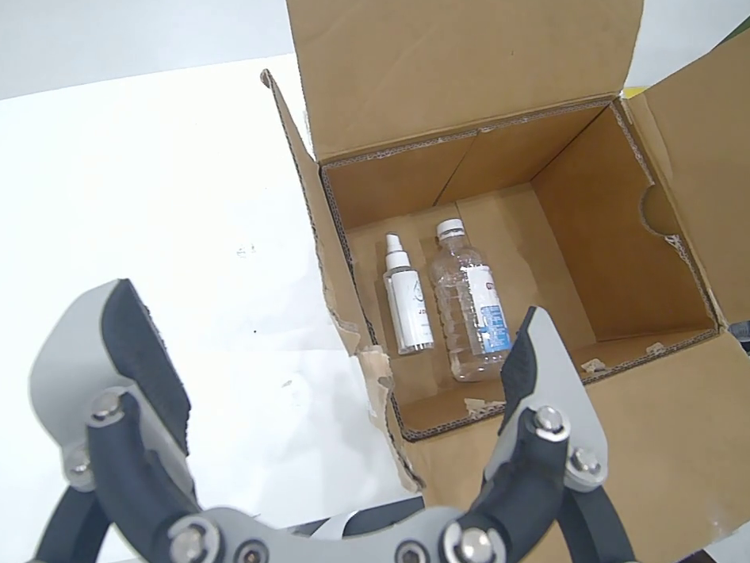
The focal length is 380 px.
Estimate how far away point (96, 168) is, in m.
0.477
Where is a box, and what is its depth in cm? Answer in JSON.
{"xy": [611, 250], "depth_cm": 40.1}
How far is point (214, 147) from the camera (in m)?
0.491
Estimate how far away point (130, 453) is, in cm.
7.3
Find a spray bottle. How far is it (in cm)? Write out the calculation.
Position in the image: (409, 300)
Edge pixels: (392, 234), (417, 352)
Size in pixels = sqrt((417 - 392)**2 + (352 - 234)**2) = 121 px
True size ~ 13.7 cm
Depth = focal length * true size / size in pixels = 380 * 13.7 / 121 = 43.0 cm
